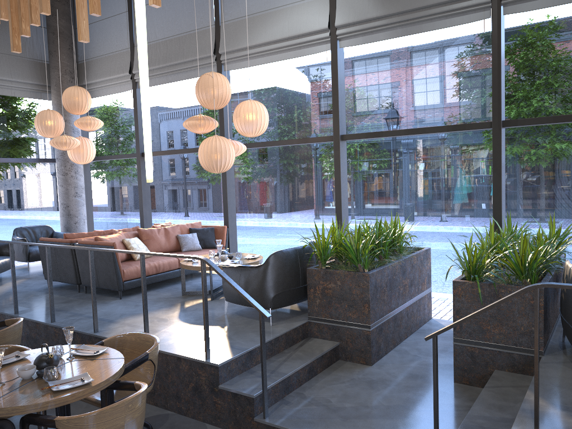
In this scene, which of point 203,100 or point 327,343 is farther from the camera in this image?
point 203,100

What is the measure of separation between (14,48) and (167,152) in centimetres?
307

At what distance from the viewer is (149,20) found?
28.5ft

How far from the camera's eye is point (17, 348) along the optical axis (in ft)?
13.0

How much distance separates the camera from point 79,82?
986 cm

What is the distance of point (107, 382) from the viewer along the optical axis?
3211mm

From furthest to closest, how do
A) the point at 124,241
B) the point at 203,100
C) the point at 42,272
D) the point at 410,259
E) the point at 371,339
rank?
the point at 42,272
the point at 124,241
the point at 203,100
the point at 410,259
the point at 371,339

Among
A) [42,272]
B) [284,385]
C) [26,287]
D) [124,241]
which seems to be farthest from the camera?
[42,272]

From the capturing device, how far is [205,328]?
4.06 metres

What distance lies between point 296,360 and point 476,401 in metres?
1.59

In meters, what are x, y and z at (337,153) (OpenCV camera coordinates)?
(0.71, -0.83, 6.81)

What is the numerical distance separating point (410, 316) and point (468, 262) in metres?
1.44

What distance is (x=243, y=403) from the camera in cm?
387

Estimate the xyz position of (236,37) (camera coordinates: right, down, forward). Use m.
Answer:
(-0.77, -2.72, 7.62)

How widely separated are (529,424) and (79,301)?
528 centimetres

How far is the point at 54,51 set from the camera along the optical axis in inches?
375

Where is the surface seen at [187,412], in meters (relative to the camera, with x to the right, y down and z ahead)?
(-0.84, 1.69, 4.23)

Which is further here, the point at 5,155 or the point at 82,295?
the point at 5,155

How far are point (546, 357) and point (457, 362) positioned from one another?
711 mm

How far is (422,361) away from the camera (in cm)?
482

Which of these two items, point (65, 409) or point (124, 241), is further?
point (124, 241)

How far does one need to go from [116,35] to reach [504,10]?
6789mm

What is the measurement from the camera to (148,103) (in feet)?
8.75
